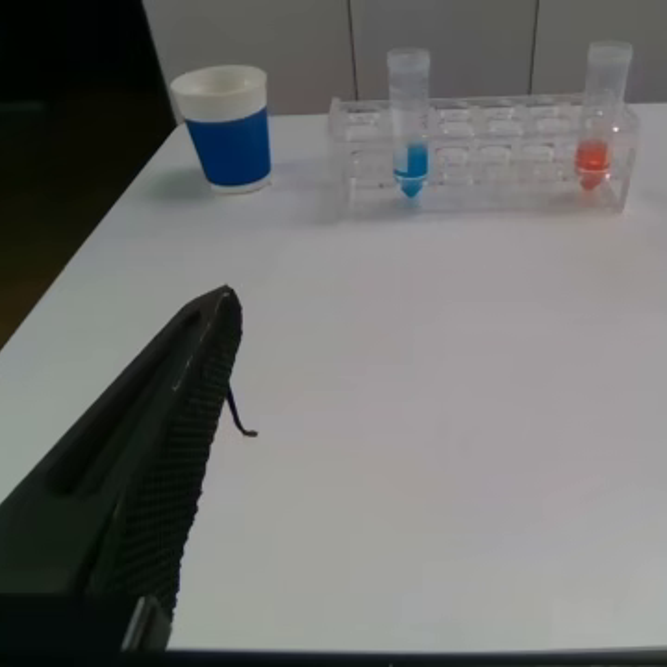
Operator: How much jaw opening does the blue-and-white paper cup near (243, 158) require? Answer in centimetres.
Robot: That'd be about 6.3 cm.
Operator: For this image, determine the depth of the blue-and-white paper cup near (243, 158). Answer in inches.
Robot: Depth: 20.0 in.
